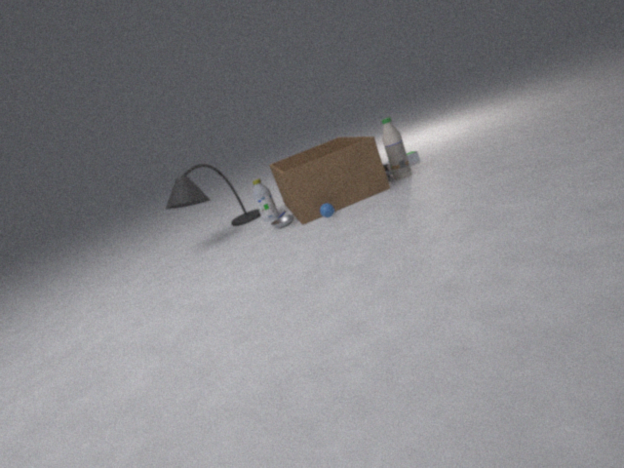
How far off is the bottle at [395, 151] from whoever took this picture, in m? around 1.3m
How far off is pixel [262, 202] from whoever took this picture, in m? around 1.4m
How far off is pixel [377, 170] from whoever took this picture, in m? around 1.3m
